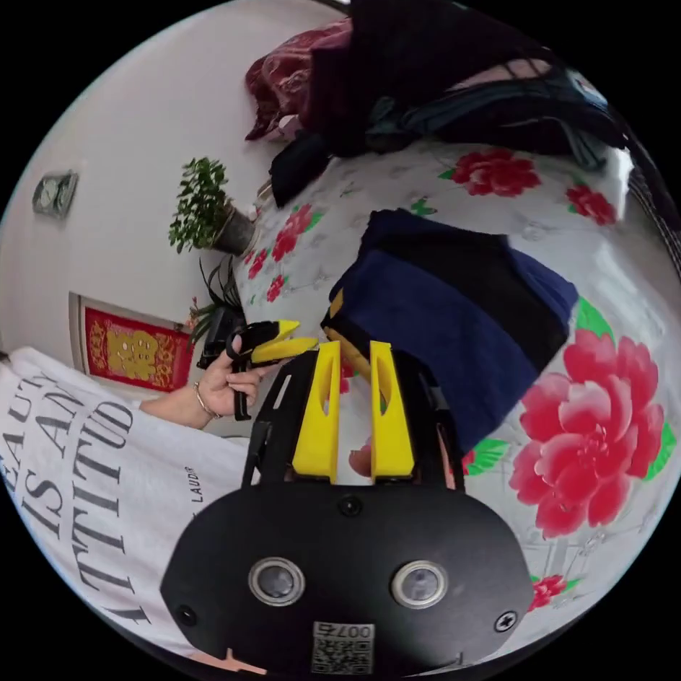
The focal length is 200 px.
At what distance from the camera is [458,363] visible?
9.43 inches

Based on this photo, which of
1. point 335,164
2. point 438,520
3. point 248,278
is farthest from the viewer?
point 248,278

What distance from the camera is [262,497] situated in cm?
4.4

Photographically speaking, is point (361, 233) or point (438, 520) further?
point (361, 233)

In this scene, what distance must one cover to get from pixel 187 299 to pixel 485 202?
2051 mm

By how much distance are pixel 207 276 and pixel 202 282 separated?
0.073 meters

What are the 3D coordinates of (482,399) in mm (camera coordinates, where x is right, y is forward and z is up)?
(172, 205, -70)

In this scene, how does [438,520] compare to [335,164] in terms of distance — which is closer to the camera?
[438,520]

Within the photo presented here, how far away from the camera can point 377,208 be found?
44.9 centimetres

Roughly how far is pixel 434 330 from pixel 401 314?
0.201 ft

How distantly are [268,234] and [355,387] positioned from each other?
3.182 feet

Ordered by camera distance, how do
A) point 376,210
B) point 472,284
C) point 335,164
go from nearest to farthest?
point 472,284
point 376,210
point 335,164

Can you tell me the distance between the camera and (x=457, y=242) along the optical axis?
0.891 feet

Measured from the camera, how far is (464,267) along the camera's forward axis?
25.6 cm

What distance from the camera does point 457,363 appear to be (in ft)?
0.788

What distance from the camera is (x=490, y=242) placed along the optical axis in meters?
0.238

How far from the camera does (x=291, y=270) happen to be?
65.2 centimetres

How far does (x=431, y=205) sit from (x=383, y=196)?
6.32 inches

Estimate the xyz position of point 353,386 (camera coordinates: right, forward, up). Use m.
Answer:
(0.024, 0.353, -0.081)

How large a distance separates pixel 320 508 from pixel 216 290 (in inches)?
75.51

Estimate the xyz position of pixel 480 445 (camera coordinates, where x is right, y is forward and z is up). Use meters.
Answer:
(0.182, 0.203, -0.134)

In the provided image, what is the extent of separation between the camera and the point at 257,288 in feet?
2.693

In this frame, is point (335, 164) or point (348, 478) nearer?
point (348, 478)
